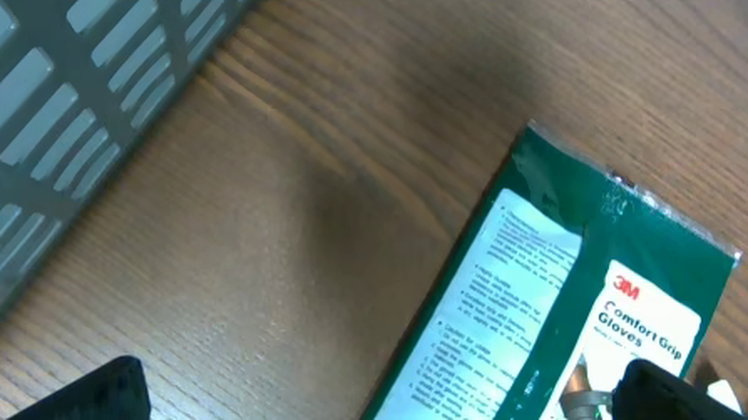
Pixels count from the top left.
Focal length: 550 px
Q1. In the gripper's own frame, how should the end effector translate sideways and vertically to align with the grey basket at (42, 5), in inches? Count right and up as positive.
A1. [-2.9, +2.3]

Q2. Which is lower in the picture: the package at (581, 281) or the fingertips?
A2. The fingertips.

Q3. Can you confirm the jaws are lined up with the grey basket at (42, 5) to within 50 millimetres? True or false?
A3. False.

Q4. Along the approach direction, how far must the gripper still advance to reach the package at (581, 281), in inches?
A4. 6.4

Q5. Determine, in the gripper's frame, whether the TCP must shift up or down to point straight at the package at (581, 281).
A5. down

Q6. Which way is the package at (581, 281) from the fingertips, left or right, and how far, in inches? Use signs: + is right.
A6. +4.2

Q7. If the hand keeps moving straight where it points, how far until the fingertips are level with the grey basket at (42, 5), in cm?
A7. 5.4

